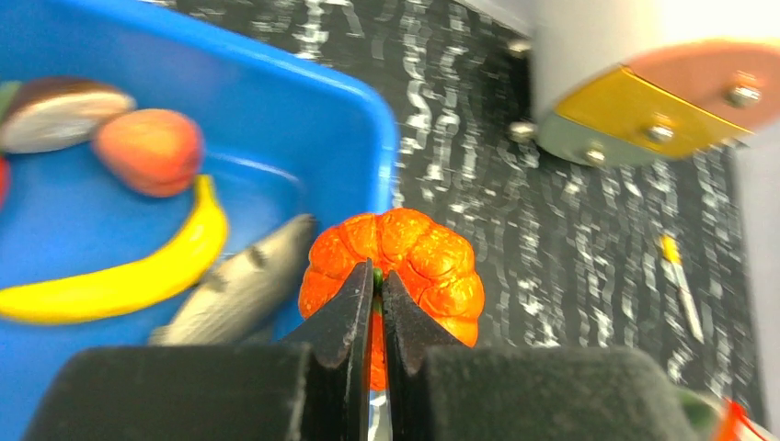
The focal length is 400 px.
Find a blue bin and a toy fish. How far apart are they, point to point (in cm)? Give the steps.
Blue bin: pixel (296, 123), depth: about 30.7 cm
Toy fish: pixel (245, 288), depth: about 29.8 cm
Gap across the image: about 13.2 cm
Depth gap = 30.7 - 29.8 = 0.9 cm
Straight-line distance = sqrt(gap across the image^2 + depth gap^2) = sqrt(13.2^2 + 0.9^2) = 13.2 cm
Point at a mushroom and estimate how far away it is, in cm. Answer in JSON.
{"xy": [61, 106], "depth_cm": 23.9}
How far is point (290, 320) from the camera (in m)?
0.328
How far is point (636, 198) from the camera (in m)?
0.607
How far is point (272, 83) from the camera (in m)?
0.268
